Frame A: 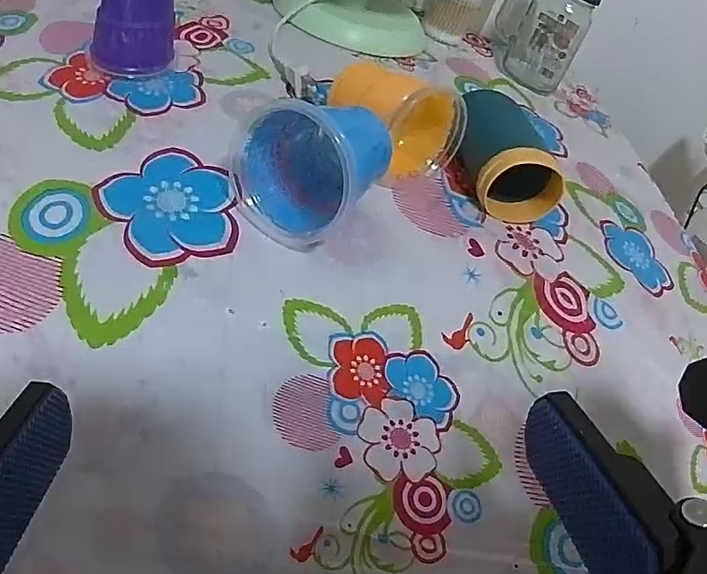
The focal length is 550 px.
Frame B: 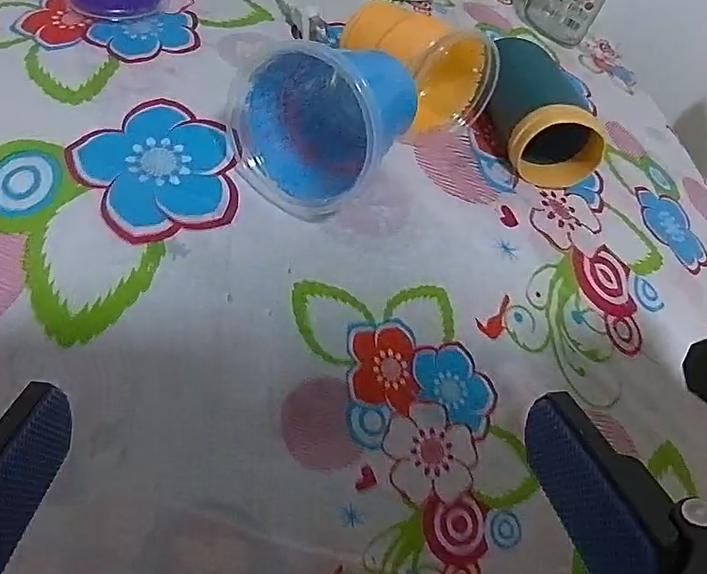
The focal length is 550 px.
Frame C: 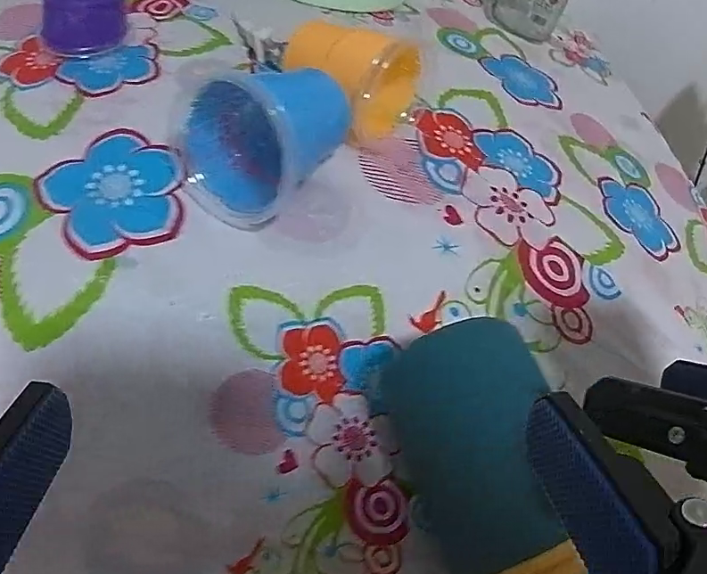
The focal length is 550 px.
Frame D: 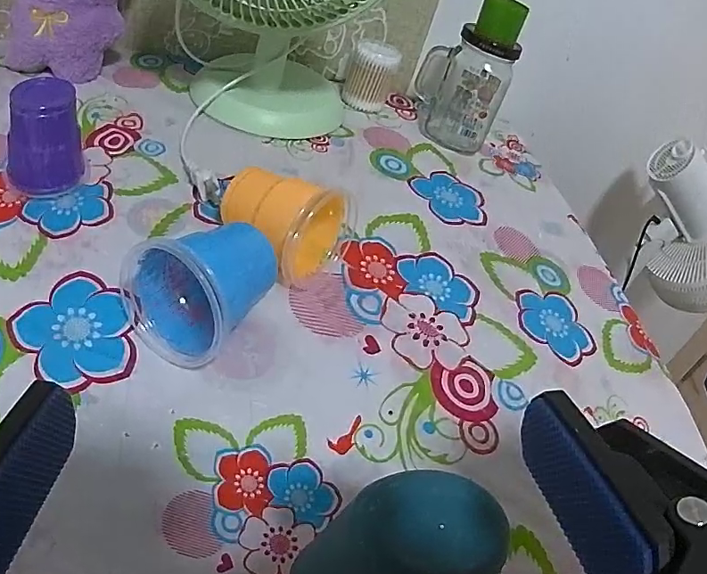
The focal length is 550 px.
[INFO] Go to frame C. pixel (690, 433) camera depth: 13 centimetres
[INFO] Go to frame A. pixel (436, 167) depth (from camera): 40 centimetres
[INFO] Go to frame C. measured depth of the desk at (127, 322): 23 centimetres
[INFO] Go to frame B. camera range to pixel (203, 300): 21 centimetres
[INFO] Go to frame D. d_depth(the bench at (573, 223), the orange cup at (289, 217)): 24 centimetres
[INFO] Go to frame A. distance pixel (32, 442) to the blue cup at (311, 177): 25 centimetres
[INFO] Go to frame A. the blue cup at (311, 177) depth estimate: 31 centimetres
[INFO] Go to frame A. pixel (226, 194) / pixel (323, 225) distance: 6 centimetres
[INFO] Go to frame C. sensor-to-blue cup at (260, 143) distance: 28 centimetres
